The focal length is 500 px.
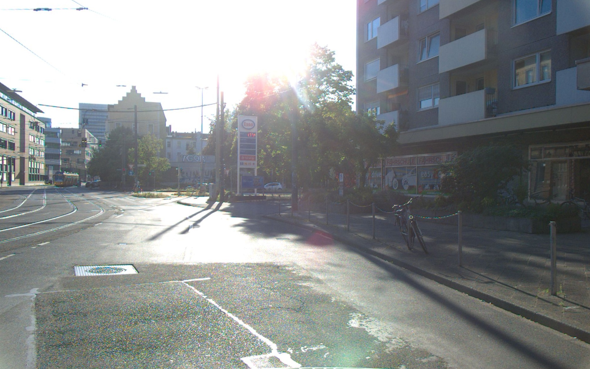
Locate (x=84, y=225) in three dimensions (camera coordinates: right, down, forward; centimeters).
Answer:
(-730, 136, 1746)

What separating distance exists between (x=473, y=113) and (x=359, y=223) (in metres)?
9.70

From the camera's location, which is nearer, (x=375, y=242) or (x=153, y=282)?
(x=153, y=282)

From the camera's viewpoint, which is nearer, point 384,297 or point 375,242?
point 384,297

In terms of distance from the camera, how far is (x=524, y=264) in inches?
362

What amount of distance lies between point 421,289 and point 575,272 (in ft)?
9.26

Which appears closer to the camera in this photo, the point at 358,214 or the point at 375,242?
the point at 375,242

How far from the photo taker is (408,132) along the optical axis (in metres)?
28.2

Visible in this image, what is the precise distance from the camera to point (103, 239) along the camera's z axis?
13.3 meters

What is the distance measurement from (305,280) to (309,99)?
4768cm

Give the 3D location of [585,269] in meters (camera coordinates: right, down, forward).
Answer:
(4.98, 1.39, 8.57)

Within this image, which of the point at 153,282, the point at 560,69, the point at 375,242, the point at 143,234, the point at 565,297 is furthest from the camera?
the point at 560,69

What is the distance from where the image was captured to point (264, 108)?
5400 centimetres

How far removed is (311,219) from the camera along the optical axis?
20.7 meters

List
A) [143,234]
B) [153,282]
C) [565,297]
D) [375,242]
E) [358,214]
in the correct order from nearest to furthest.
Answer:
1. [565,297]
2. [153,282]
3. [375,242]
4. [143,234]
5. [358,214]

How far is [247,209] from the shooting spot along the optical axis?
102 ft

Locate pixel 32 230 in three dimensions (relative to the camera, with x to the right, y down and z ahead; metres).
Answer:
(-8.09, 1.36, 15.56)

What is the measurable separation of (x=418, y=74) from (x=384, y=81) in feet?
9.33

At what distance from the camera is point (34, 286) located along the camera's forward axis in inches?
283

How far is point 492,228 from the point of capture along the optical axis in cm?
1549

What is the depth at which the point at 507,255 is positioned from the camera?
10110 millimetres

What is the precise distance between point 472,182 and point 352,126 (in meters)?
9.80

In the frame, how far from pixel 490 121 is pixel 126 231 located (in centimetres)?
1598
